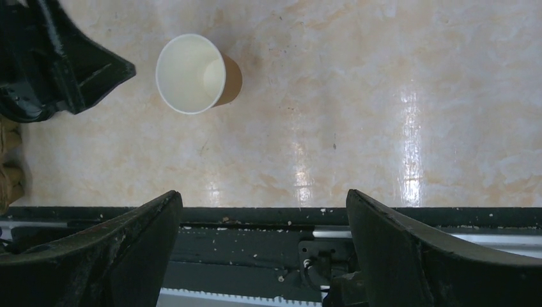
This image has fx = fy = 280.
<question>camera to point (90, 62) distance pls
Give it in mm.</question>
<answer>240</answer>
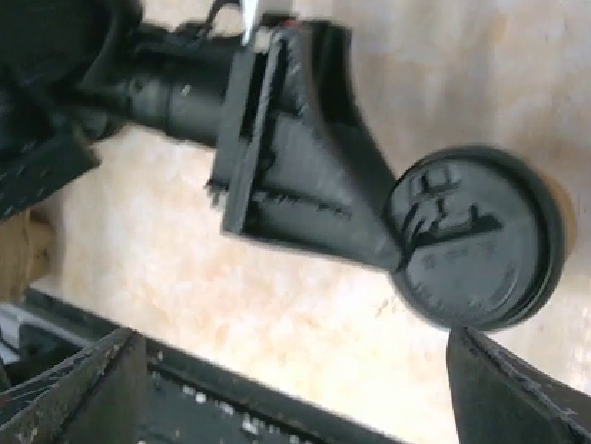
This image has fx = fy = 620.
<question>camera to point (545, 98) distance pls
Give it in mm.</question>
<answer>349</answer>
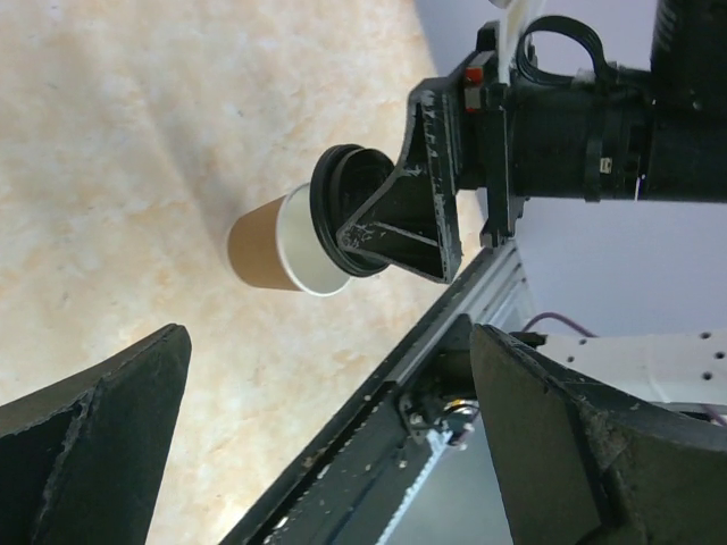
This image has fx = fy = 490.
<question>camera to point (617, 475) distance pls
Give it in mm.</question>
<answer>76</answer>
